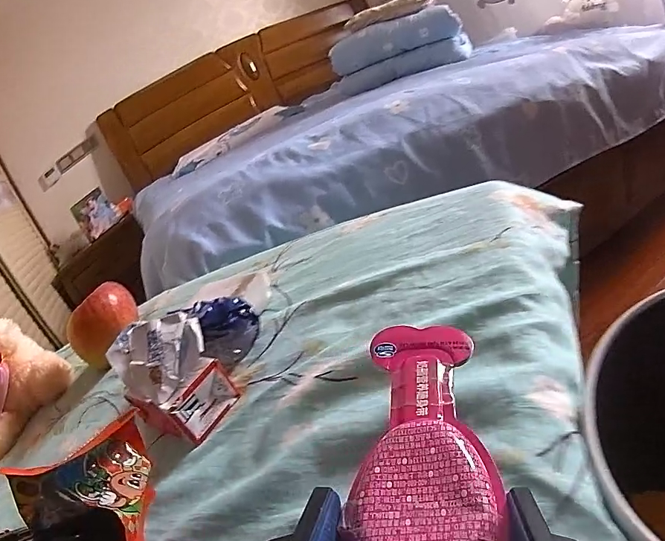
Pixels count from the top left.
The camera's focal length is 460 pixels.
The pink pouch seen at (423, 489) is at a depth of 10.0 cm.
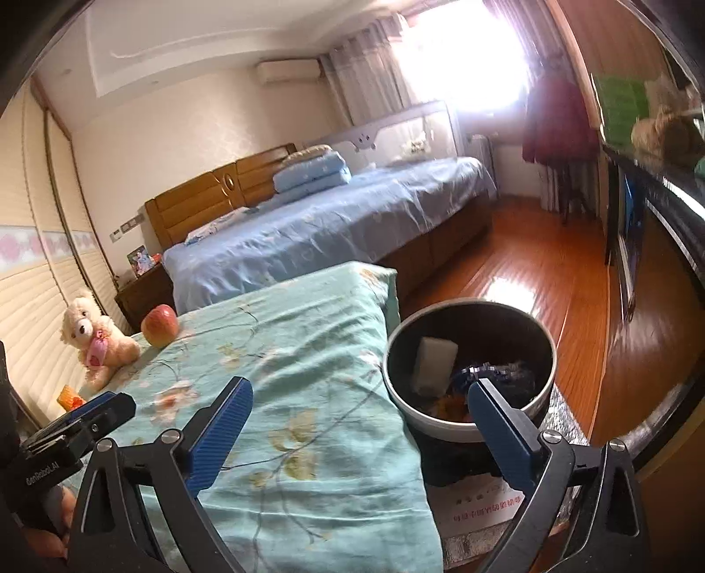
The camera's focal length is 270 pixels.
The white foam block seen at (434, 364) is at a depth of 34.4 cm.
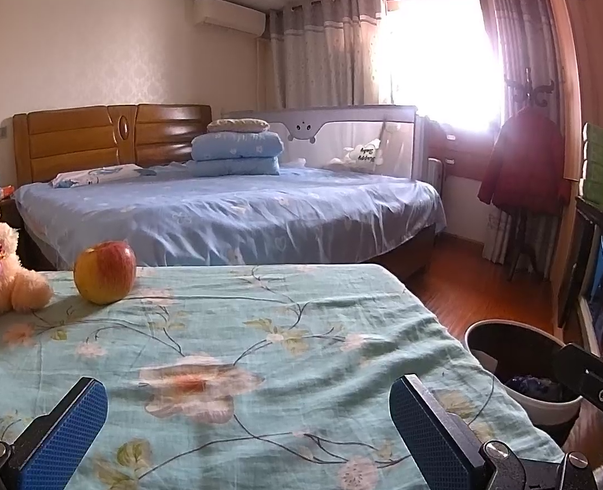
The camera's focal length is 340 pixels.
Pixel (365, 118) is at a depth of 208.6 cm.
